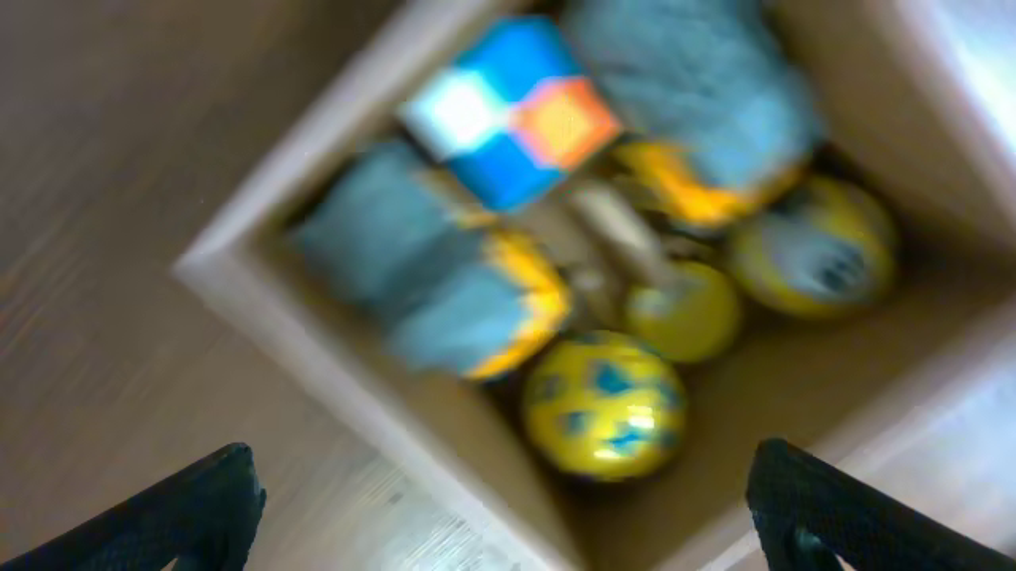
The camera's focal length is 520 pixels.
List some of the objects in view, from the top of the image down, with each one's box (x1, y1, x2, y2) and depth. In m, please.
cardboard box: [178, 0, 1016, 571]; 0.175 m
colorful cube: [400, 17, 621, 213]; 0.181 m
yellow round object: [729, 176, 897, 319]; 0.193 m
yellow round object: [625, 262, 743, 363]; 0.245 m
yellow round object: [524, 331, 687, 482]; 0.199 m

